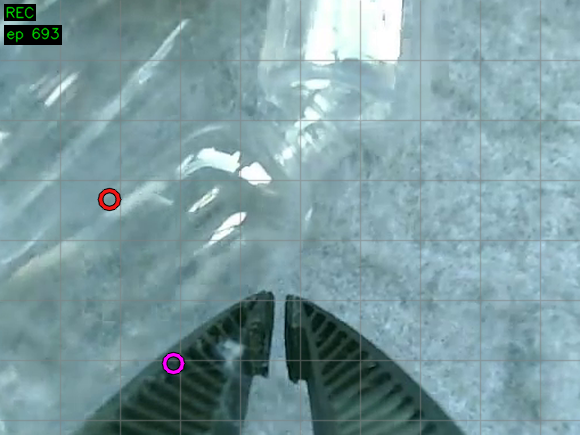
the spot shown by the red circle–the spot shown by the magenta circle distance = 5.8 cm
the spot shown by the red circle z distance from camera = 14.0 cm
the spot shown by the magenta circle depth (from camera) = 9.9 cm
